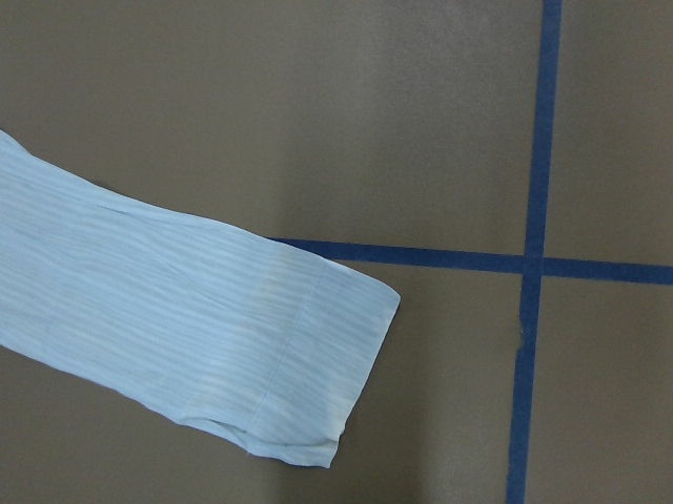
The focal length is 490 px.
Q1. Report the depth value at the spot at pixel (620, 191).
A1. Approx. 25.9 centimeters.

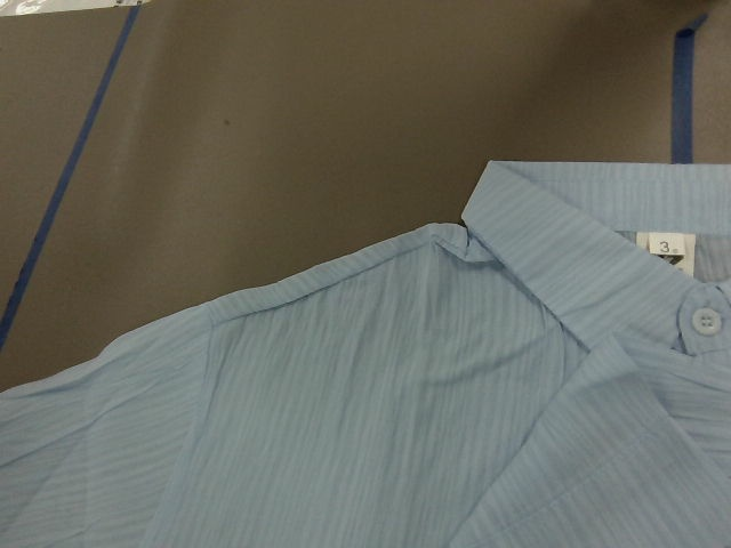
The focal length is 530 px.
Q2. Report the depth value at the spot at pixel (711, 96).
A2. Approx. 27.9 centimeters.

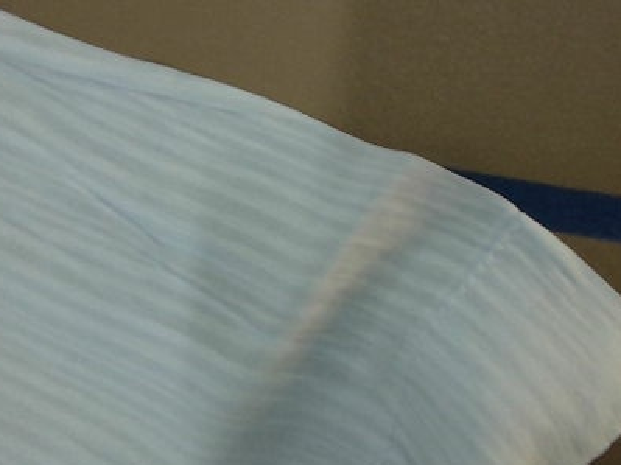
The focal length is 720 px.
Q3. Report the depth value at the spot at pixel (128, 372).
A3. Approx. 17.5 centimeters.

